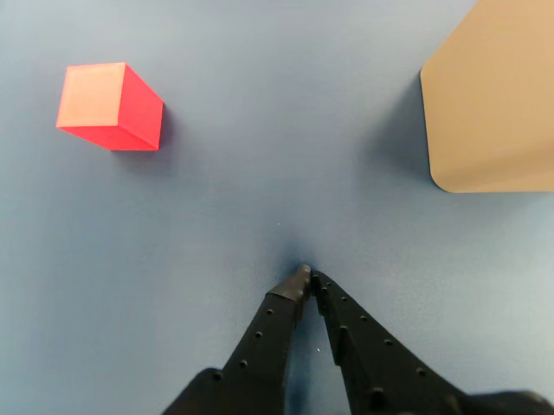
* **range to the surface at x=193, y=205:** 6.4 in
* **range to the surface at x=41, y=54:** 7.3 in
* **range to the surface at x=375, y=247:** 5.9 in
